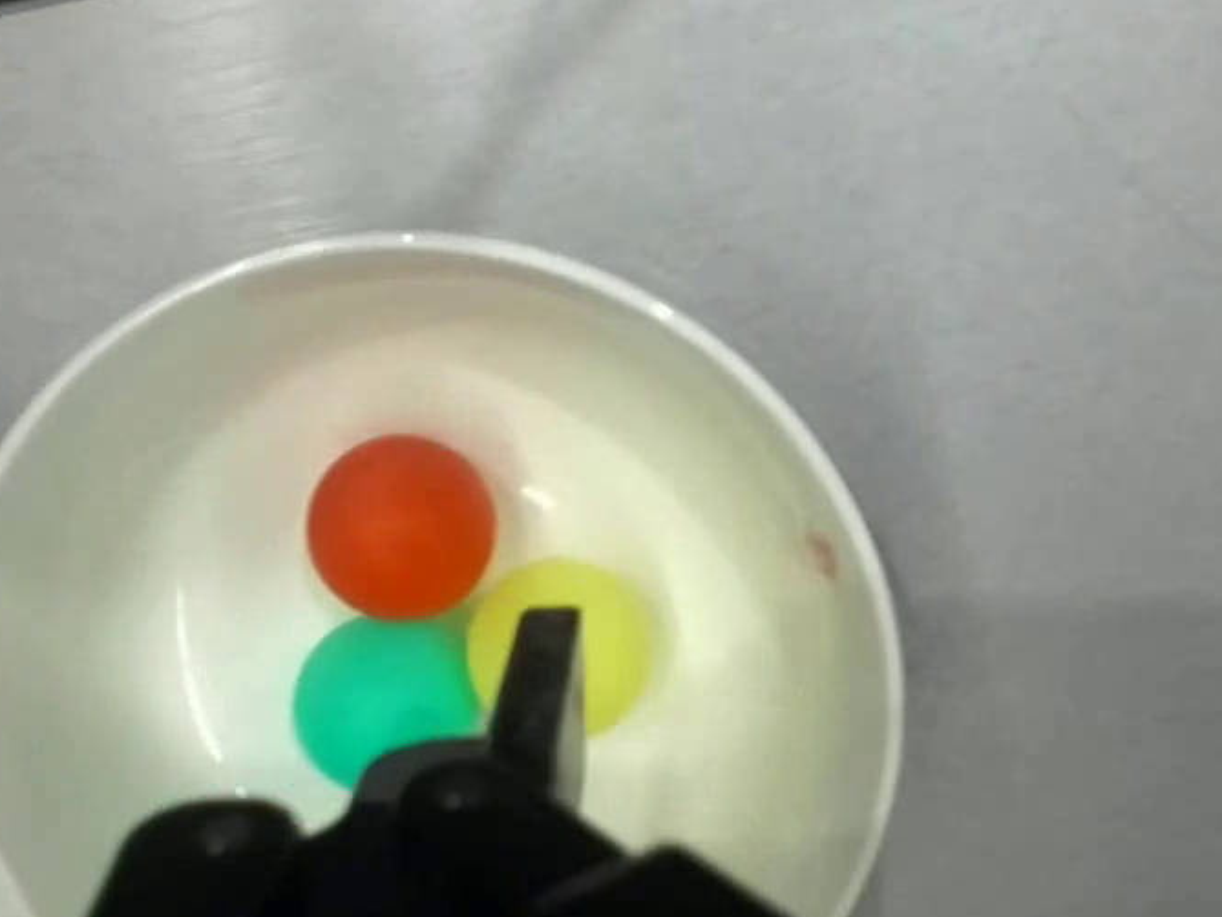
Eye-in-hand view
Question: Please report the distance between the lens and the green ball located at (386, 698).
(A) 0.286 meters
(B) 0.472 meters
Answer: A

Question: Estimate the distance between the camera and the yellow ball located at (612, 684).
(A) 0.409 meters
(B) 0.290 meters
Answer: B

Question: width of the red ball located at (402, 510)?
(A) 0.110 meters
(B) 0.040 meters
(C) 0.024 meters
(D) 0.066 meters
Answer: B

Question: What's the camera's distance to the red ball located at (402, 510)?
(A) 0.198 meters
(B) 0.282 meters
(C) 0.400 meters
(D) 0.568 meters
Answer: B

